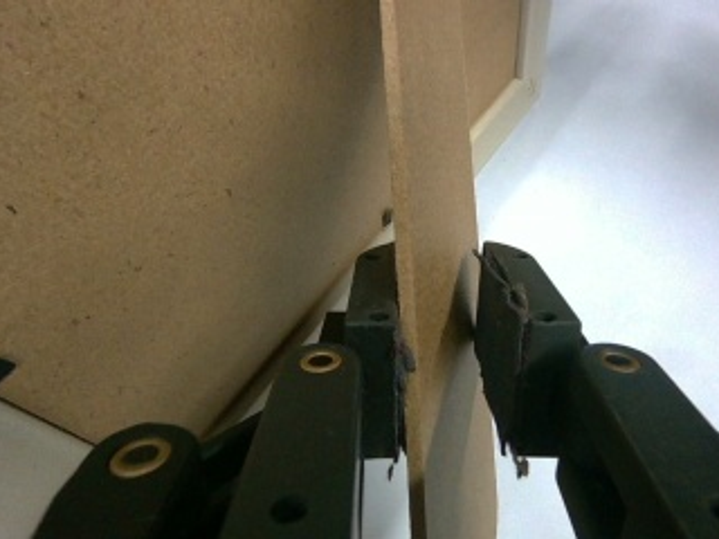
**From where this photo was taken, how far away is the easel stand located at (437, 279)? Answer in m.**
0.088 m.

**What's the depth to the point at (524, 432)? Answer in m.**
The depth is 0.078 m.

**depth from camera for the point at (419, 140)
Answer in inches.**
That's 3.3 in.

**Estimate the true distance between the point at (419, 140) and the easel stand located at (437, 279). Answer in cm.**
That's roughly 2.5 cm.

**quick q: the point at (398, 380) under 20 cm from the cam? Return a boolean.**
True

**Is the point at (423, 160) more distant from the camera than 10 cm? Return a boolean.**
False

